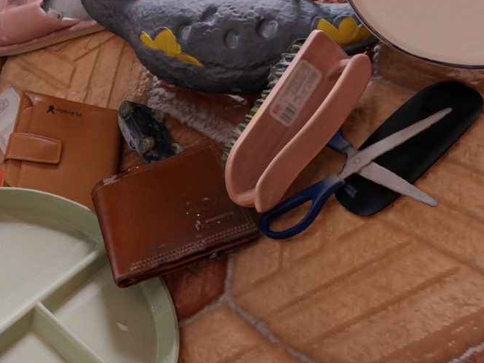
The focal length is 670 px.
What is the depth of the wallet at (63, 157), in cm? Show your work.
Edge pixels: (9, 136), (118, 166)
Actual size: about 10.7 cm
Size in the image = sqrt((118 - 9)^2 + (166 - 136)^2) = 113 px
Depth = focal length * actual size / size in the image = 670 * 10.7 / 113 = 63.4 cm
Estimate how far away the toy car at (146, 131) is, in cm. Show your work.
Edge pixels: (126, 100), (163, 159)
Actual size: about 6.5 cm
Size in the image = sqrt((163 - 126)^2 + (159 - 100)^2) = 70 px
Depth = focal length * actual size / size in the image = 670 * 6.5 / 70 = 62.2 cm
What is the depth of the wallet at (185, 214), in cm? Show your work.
Edge pixels: (109, 262), (251, 210)
Actual size: about 12.6 cm
Size in the image = sqrt((251 - 109)^2 + (262 - 210)^2) = 151 px
Depth = focal length * actual size / size in the image = 670 * 12.6 / 151 = 55.9 cm
